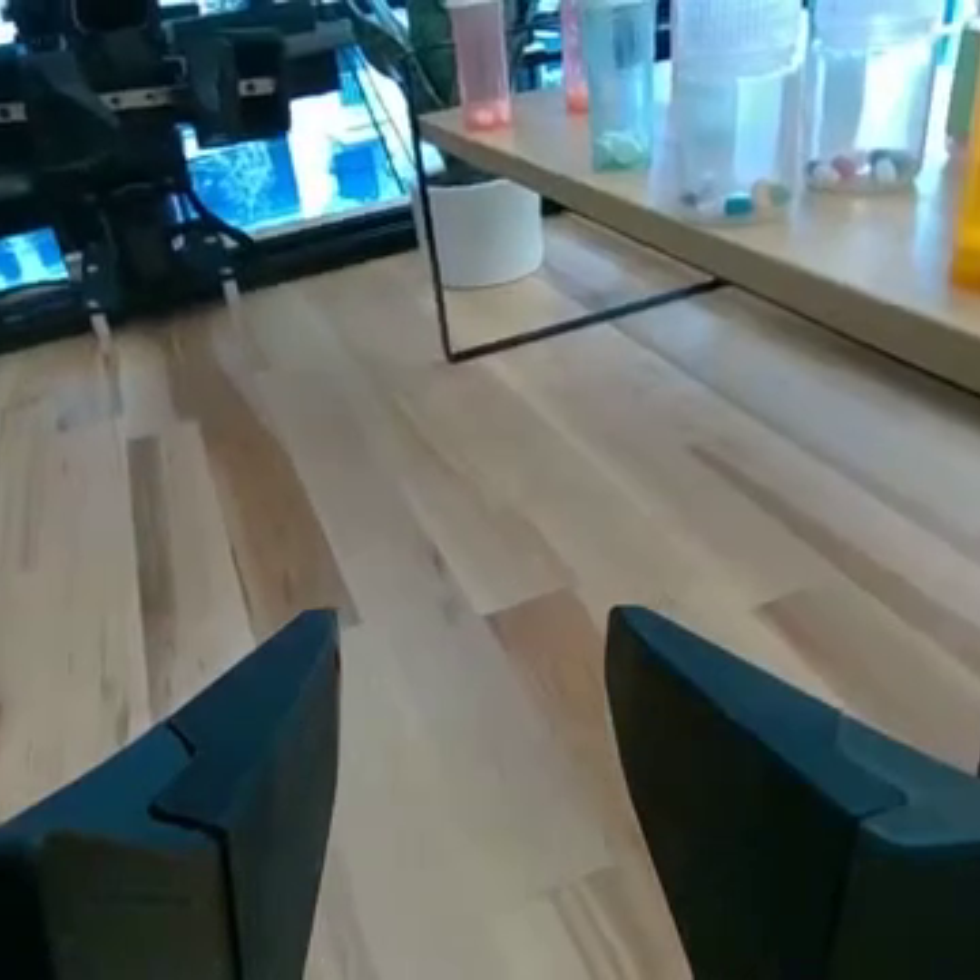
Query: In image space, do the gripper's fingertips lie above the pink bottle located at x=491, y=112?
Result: no
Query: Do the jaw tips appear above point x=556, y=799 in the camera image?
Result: yes
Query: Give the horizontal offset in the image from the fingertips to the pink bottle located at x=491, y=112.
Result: right: 1.2in
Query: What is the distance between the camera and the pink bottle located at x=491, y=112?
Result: 16.7in
